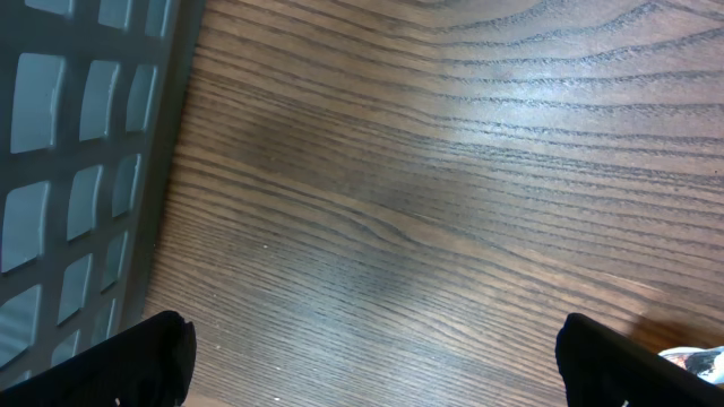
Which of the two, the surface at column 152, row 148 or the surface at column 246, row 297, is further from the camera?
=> The surface at column 246, row 297.
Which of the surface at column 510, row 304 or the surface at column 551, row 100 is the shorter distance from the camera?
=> The surface at column 551, row 100.
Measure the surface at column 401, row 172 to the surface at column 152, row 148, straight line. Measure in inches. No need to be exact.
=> 5 inches.
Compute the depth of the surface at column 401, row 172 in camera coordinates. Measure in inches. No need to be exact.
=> 7 inches.
